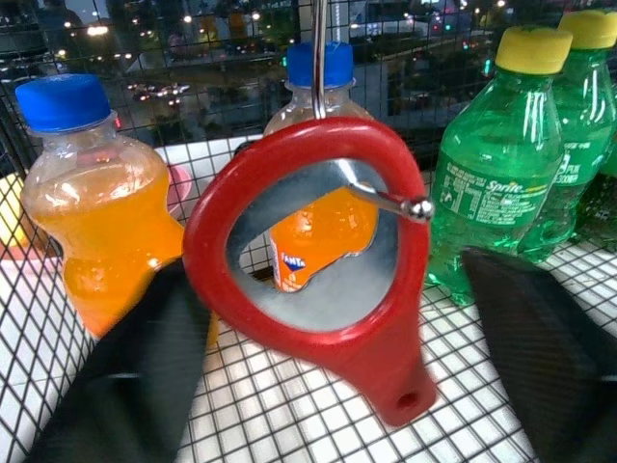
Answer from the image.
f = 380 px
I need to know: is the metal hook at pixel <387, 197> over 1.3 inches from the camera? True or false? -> true
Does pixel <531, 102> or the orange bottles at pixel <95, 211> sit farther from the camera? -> pixel <531, 102>
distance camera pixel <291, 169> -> 2.7 inches
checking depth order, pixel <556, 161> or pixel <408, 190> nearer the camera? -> pixel <408, 190>
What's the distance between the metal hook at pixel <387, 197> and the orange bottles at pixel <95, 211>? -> 5.1 inches
